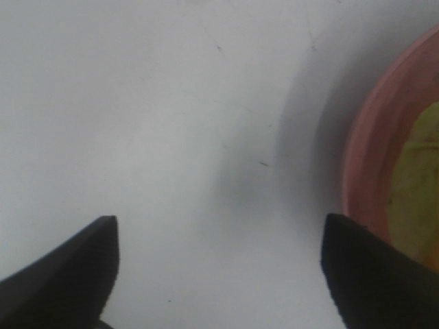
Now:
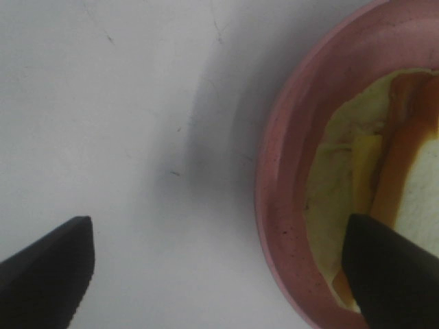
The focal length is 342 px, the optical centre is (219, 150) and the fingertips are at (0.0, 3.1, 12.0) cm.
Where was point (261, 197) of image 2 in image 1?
[345, 191]
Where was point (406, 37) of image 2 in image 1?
out of view
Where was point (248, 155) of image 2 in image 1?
[331, 151]
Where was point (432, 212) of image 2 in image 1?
out of view
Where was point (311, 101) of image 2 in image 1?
[400, 102]
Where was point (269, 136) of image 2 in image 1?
[355, 133]
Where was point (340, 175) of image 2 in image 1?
[426, 171]
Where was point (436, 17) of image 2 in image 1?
out of view
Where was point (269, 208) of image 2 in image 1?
[352, 203]
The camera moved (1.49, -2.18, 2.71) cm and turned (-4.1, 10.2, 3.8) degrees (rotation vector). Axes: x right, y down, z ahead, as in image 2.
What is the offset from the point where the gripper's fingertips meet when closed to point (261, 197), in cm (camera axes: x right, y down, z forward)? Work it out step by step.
Match in image 1: (345, 191)
Lens distortion: small
Corrected for the turn = (345, 191) rotated by (4.1, -10.2, -3.8) degrees = (281, 159)
Parallax in y = 159 - 197 = -38 px
Pixels from centre = 159 - 150 = 9 px
Depth = (focal length * move down - pixels from centre * move ahead) / parallax = (342 * (-2.18) - 9 * 2.71) / (-38) = (-745.56 - 24.39) / (-38) = -769.95 / (-38) = 20.3 cm
Right of the camera = (x - centre x) * depth / focal length = (261 - 219) * 20.3 / 342 = 2.5 cm
Down from the camera = (y - centre y) * depth / focal length = (197 - 150) * 20.3 / 342 = 2.8 cm
Offset = (right, down, depth) - fingertips = (2.5, 2.8, 20.3) - (0.0, 3.1, 12.0) = (2.5, -0.3, 8.3) cm
Would the fingertips close on that exact spot? no
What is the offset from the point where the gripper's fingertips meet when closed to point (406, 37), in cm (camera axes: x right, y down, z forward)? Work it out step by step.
Match in image 1: out of view, so can't triangulate
Estimated depth: about 19.2 cm
Right of the camera = (x - centre x) * depth / focal length = (406 - 219) * 19.2 / 342 = 10.5 cm
Down from the camera = (y - centre y) * depth / focal length = (37 - 150) * 19.2 / 342 = -6.3 cm
Offset = (right, down, depth) - fingertips = (10.5, -6.3, 19.2) - (0.0, 3.1, 12.0) = (10.5, -9.4, 7.2) cm
Would the fingertips close on that exact spot? no
